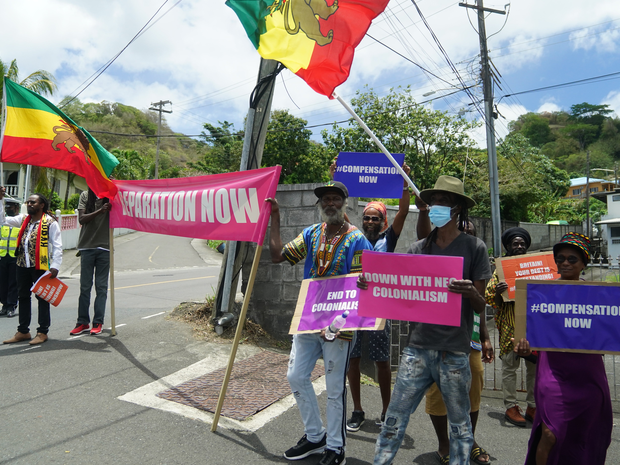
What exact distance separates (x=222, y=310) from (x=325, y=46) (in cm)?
373

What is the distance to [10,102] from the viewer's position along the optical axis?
6416 millimetres

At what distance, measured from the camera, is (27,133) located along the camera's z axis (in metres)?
6.35

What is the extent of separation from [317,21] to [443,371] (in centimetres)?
343

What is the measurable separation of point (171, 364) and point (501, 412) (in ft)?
11.5

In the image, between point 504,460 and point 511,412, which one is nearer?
point 504,460

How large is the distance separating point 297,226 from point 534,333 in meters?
3.94

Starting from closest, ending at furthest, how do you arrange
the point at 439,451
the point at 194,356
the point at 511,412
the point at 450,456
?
the point at 450,456
the point at 439,451
the point at 511,412
the point at 194,356

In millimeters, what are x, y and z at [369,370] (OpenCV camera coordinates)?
(700, 1614, 5791)

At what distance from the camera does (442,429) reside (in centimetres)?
373

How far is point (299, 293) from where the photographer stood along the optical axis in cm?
476

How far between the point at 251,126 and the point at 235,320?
2.67 metres

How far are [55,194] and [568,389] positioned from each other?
37662mm

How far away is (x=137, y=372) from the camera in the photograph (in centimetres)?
517

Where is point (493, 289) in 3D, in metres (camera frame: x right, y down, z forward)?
(1.67, 0.52, 4.49)

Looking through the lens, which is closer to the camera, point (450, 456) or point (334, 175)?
point (450, 456)

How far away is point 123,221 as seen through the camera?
20.4 ft

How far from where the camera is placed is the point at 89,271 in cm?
653

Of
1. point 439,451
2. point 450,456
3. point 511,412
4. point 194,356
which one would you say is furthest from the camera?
point 194,356

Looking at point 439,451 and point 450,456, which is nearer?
point 450,456

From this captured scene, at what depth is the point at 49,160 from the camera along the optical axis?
253 inches

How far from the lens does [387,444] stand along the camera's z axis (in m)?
2.95

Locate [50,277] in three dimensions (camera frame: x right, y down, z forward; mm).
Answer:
(-3120, 538, 5988)
